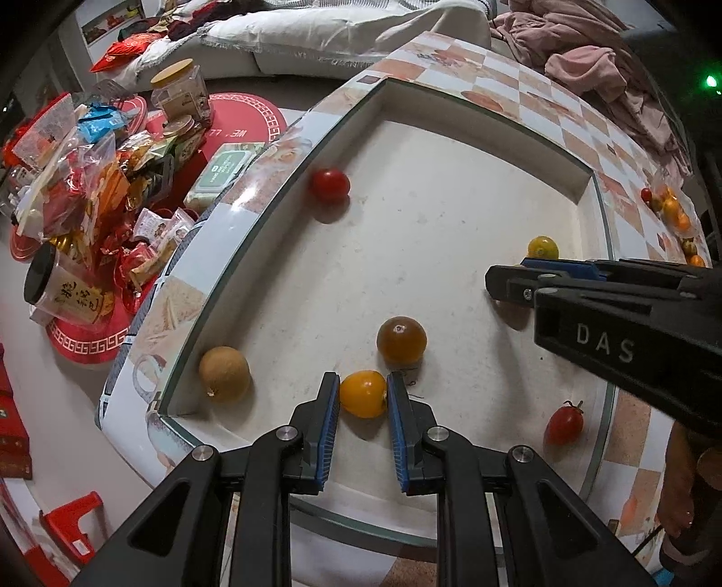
Input: what is the distance from camera to the orange tomato seen at <363, 394> minus the distance to the spot at <272, 454>
Measure in metres. Reply in plain English.
Output: Around 0.048 m deeper.
Input: Okay, the spot at <126, 314> versus the spot at <423, 225>: which one's closer to the camera? Reply in plain English.
Output: That would be the spot at <423, 225>.
Input: distance the orange tomato seen at <363, 394> and the red tomato seen at <330, 184>
Measure in metres. Reply in plain English.
Output: It's about 0.118 m.
Input: From where this photo was taken, how far away is the spot at <363, 333>? Measure in metres. Reply in plain English.
Output: Around 0.139 m.
Input: Distance, the spot at <423, 225> to the spot at <363, 333>? Measure in metres. Reply in plain English.
Output: I get 0.078 m.
